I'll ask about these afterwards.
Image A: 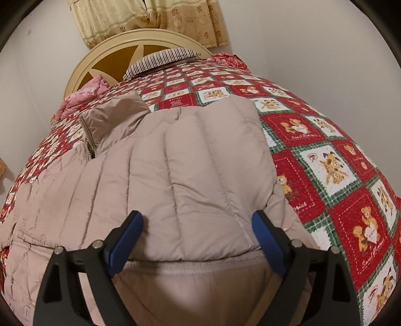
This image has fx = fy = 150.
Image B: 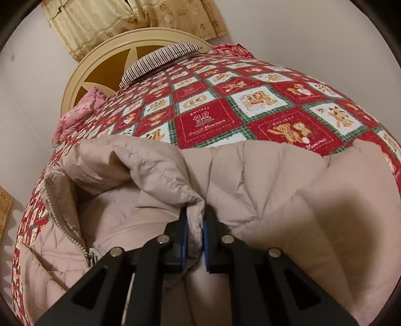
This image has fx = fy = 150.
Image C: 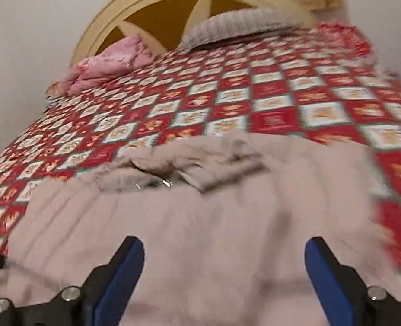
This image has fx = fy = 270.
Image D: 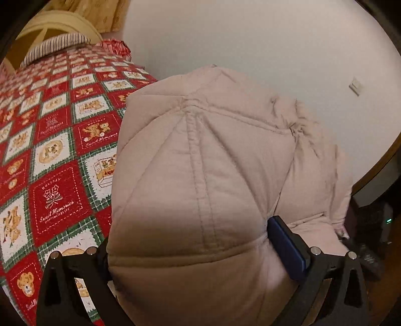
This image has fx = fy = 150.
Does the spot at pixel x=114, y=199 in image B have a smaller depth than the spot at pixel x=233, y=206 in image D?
No.

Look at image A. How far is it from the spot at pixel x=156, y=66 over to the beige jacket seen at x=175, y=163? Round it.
121cm.

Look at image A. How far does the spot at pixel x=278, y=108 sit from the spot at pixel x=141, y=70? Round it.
116cm.

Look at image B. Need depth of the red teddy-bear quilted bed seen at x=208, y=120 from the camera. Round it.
22cm.

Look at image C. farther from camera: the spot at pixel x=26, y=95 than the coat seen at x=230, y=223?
Yes.

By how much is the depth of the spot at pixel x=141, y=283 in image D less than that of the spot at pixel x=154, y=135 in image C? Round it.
50cm.

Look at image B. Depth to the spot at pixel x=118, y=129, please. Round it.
36cm.

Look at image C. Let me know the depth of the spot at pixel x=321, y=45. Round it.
97cm.

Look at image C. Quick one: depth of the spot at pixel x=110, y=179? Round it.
40cm.

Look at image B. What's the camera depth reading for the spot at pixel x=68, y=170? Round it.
15cm.

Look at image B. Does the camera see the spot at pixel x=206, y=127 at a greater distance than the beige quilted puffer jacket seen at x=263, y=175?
Yes.

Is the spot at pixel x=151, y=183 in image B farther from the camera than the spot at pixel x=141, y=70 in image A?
No.

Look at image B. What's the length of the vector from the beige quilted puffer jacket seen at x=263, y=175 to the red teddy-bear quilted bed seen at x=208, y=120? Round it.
14cm.

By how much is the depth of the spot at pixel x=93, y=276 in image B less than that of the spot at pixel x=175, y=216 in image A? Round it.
7cm.

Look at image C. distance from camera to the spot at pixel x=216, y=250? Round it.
24cm.

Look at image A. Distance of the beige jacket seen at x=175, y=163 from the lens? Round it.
14cm.

